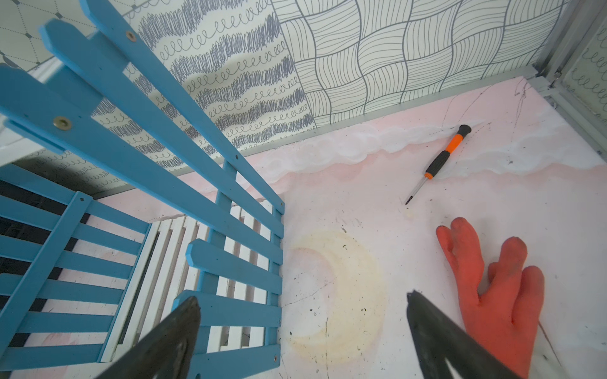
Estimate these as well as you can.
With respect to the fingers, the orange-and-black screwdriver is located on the right.
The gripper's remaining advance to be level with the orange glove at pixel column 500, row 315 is 63 mm.
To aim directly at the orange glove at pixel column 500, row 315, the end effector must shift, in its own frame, down.
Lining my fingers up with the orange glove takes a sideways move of 182 mm to the right.
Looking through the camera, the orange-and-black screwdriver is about 300 mm away.
